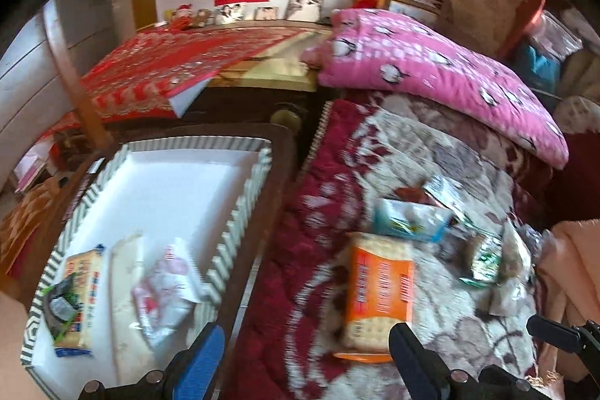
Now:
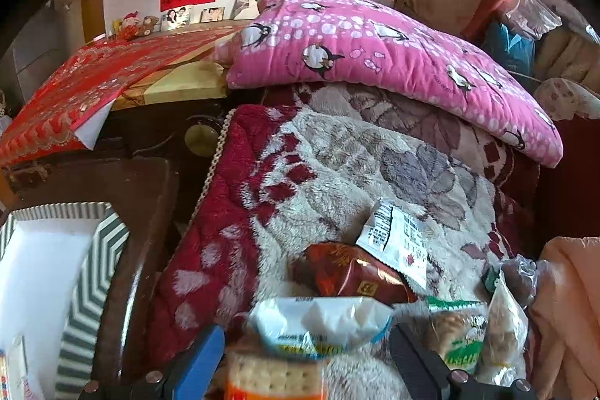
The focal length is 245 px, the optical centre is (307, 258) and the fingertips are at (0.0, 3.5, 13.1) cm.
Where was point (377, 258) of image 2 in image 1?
[435, 197]
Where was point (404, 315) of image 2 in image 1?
[451, 234]
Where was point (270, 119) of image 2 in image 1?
[359, 112]
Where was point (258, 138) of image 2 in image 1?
[351, 124]
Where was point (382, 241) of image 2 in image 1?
[438, 190]
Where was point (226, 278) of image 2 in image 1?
[343, 200]
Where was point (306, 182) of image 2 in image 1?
[386, 156]
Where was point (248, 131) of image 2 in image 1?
[344, 118]
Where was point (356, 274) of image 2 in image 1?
[426, 201]
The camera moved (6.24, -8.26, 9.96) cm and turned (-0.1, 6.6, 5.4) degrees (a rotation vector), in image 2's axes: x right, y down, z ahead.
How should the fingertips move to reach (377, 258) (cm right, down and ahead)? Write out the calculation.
Same point in image 1: (435, 197)
Lens distortion: too large to triangulate
Depth by eye ≈ 16.0 cm
Right of the camera = (x - centre x) * depth / focal length = (377 - 307) * 16.0 / 245 = 4.6 cm
Down from the camera = (y - centre y) * depth / focal length = (258 - 258) * 16.0 / 245 = 0.0 cm
Offset = (right, down, depth) - fingertips = (4.6, 0.0, 16.0) - (0.0, 3.5, 13.1) = (4.6, -3.5, 2.9) cm
Between the fingers? no
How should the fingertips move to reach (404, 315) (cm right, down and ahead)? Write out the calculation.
Same point in image 1: (451, 234)
Lens distortion: too large to triangulate
Depth by eye ≈ 16.1 cm
Right of the camera ≈ 6.9 cm
Down from the camera ≈ 4.0 cm
Offset = (right, down, depth) - fingertips = (6.9, 4.0, 16.1) - (0.0, 3.5, 13.1) = (6.9, 0.5, 3.0) cm
Between the fingers? no
